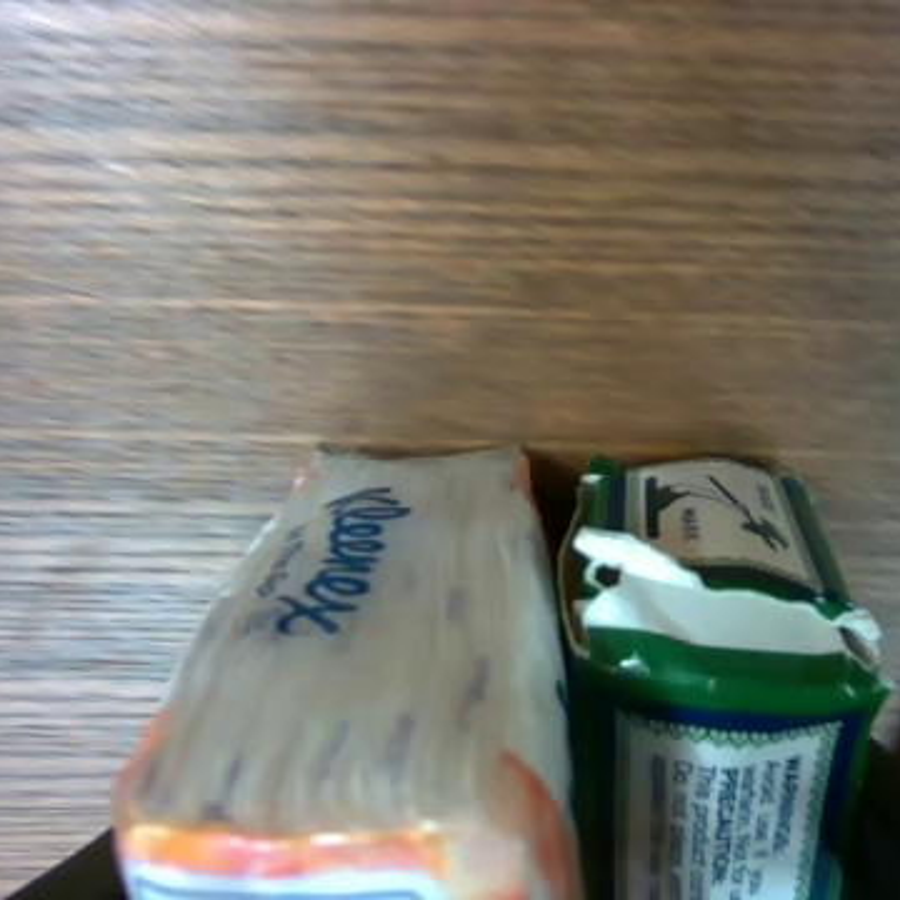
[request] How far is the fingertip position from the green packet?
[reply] 3.6 cm in a straight line.
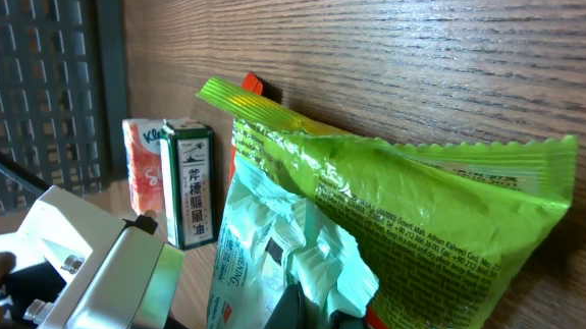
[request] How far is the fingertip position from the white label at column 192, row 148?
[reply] 18.2 cm in a straight line.
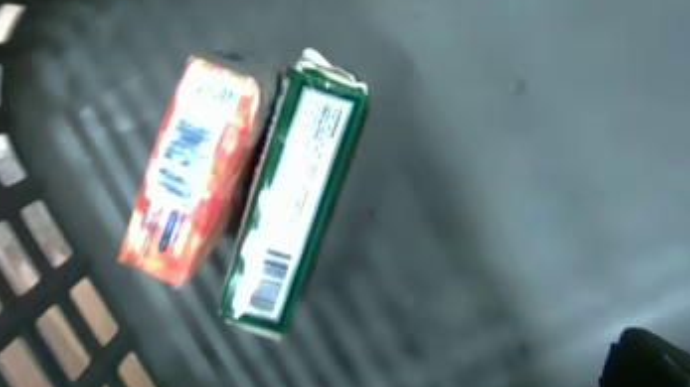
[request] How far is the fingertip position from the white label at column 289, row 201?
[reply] 12.2 cm in a straight line.
